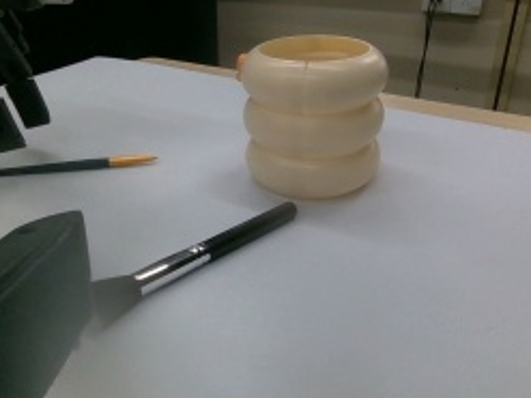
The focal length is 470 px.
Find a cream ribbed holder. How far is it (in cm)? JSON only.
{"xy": [314, 76], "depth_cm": 28.9}
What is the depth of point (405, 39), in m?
1.502
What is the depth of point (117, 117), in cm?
49.8
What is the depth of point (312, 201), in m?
0.338
